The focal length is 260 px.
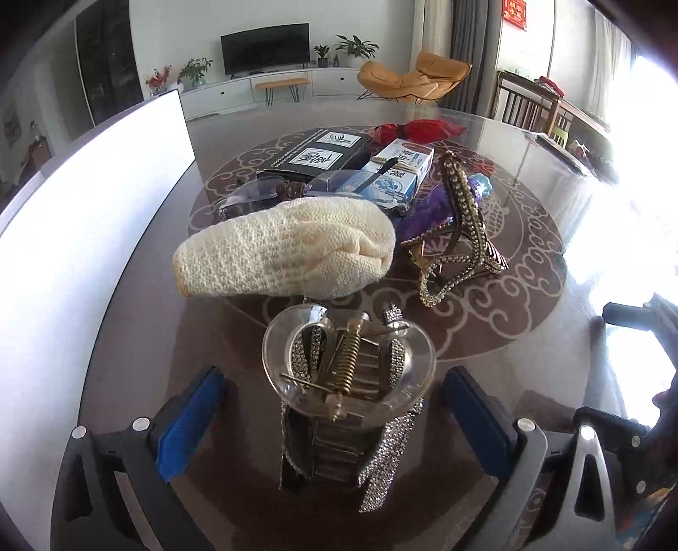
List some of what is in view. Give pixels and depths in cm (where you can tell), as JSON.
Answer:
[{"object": "rhinestone bow", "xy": [348, 382], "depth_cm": 7.1}, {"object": "tall white box wall", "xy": [85, 212]}, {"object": "cream knitted pouch", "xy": [288, 254], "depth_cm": 9.5}, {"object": "blue-white carton", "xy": [394, 170], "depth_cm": 17.1}, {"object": "black box", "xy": [322, 153], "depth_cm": 17.0}, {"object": "dark round table", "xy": [140, 322], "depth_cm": 12.5}]

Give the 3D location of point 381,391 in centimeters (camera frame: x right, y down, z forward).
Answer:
(1.5, 3.0, 7.3)

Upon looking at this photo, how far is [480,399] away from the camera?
7.7 centimetres

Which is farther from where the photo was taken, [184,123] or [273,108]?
[273,108]

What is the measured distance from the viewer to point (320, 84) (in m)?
1.951

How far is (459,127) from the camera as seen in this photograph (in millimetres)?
202

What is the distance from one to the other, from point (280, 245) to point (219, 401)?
0.072 meters

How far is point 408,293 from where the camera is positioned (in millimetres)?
136

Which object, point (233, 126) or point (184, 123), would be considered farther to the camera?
point (233, 126)

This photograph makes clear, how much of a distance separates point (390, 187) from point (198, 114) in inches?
115.27

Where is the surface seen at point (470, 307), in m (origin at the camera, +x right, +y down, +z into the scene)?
(0.077, 0.008, 0.130)

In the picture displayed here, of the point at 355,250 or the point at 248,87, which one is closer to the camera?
the point at 355,250

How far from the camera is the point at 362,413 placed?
65 millimetres

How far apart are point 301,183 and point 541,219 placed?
232 mm

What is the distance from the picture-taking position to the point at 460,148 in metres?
0.273

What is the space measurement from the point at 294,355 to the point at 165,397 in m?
0.084

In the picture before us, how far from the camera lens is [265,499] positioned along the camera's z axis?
77mm

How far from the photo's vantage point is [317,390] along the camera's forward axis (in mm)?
70
